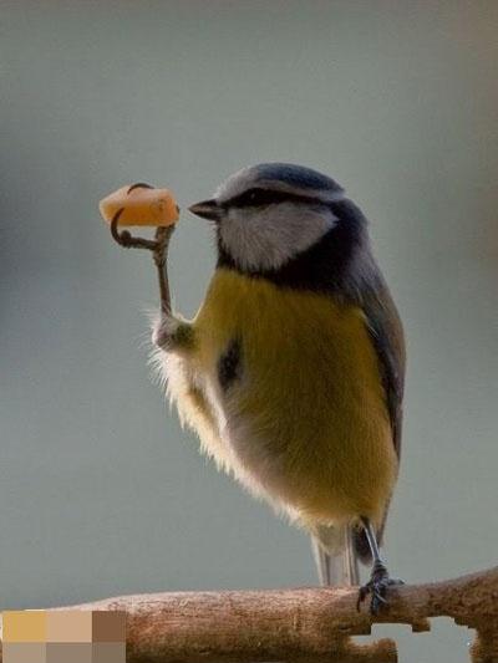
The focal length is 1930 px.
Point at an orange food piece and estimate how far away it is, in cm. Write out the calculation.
Position in the image: (141, 207)
Edge pixels: (98, 204), (177, 208)
Span in pixels = sqrt((177 - 98)**2 + (208 - 204)**2) = 79 px
Physical span ~ 1.4 cm
Depth = focal length * physical span / span in pixels = 1930 * 1.4 / 79 = 34.2 cm
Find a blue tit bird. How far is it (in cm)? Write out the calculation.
Position in the image: (295, 365)
Edge pixels: (254, 167), (374, 611)
Span in pixels = sqrt((374 - 254)**2 + (611 - 167)**2) = 460 px
Physical span ~ 8.6 cm
Depth = focal length * physical span / span in pixels = 1930 * 8.6 / 460 = 36.1 cm
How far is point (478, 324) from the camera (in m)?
0.429
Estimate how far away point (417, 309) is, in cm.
43.4
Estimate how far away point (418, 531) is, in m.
0.413
